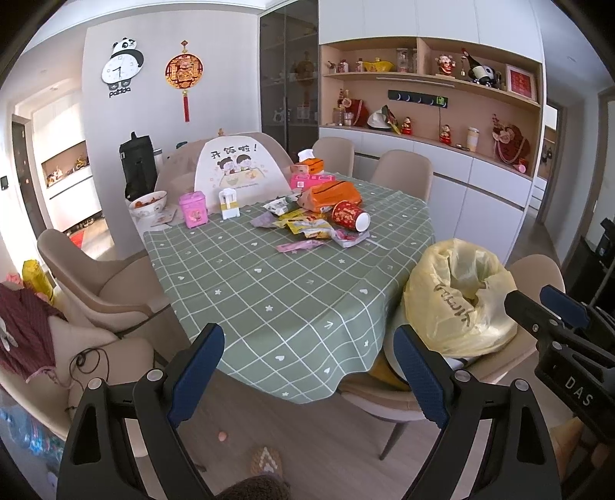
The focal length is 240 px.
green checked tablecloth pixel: (269, 292)
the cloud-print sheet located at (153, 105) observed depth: not in view
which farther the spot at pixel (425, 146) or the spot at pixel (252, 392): the spot at pixel (425, 146)
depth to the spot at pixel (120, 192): 151 cm
